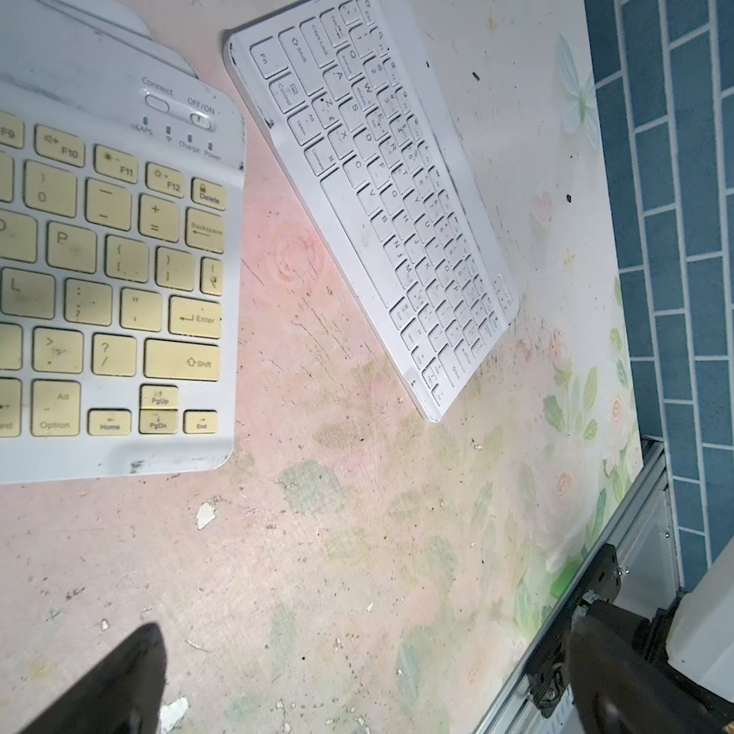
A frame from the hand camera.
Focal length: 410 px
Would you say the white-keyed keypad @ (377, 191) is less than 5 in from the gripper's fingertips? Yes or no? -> no
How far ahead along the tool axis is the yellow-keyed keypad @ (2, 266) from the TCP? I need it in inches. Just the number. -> 3.1
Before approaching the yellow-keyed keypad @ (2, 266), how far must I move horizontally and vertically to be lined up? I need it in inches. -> left: 4.8, up: 2.4
